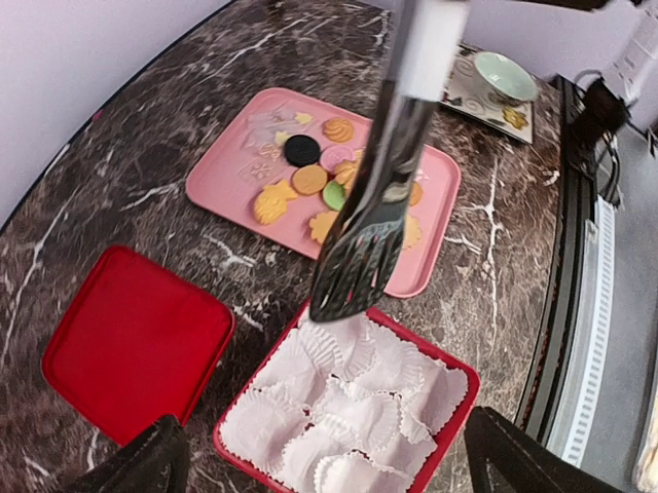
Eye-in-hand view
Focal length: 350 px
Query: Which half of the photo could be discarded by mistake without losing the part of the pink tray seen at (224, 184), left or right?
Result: right
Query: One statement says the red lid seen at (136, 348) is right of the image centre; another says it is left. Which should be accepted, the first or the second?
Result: the second
